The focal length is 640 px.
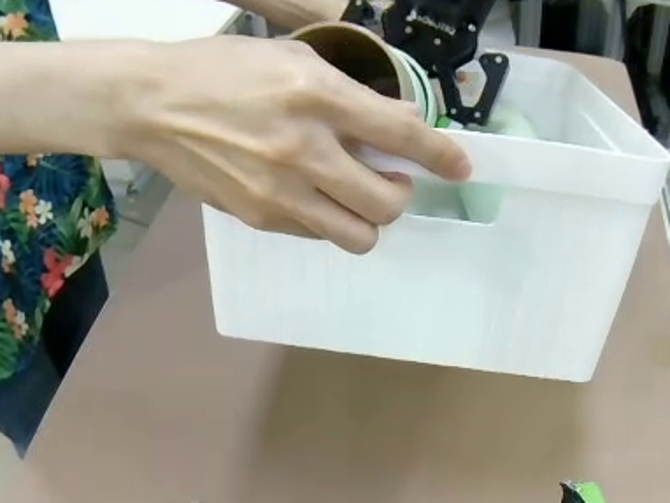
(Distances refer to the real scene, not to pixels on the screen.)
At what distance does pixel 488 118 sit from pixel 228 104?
0.31 meters

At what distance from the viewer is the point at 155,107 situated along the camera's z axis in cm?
26.1

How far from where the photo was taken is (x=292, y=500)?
48.5cm

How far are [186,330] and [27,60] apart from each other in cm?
39.7

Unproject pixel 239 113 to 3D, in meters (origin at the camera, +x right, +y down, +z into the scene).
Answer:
(-0.038, -0.057, 0.253)

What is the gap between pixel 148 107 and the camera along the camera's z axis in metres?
0.26

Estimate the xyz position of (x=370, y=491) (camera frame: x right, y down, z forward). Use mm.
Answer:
(30, 192, 485)

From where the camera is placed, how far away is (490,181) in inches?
13.01

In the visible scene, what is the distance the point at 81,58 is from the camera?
0.864 ft

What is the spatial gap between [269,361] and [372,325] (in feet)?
0.69

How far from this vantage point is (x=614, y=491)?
0.46m

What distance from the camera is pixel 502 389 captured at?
0.55 m

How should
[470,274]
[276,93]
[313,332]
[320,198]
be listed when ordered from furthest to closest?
1. [313,332]
2. [470,274]
3. [320,198]
4. [276,93]

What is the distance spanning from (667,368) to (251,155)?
18.62 inches

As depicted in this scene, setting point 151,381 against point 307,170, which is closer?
point 307,170

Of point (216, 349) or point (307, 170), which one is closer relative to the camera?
point (307, 170)

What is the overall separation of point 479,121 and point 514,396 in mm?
239

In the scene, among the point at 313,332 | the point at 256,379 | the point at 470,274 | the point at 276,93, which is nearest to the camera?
the point at 276,93

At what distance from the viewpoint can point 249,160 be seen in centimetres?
25.9

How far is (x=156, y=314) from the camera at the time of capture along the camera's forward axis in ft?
2.11

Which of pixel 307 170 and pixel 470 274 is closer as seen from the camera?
pixel 307 170

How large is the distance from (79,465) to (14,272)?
24.9cm

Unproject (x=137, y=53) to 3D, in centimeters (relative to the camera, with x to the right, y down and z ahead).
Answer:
(-8.5, -8.9, 26.2)
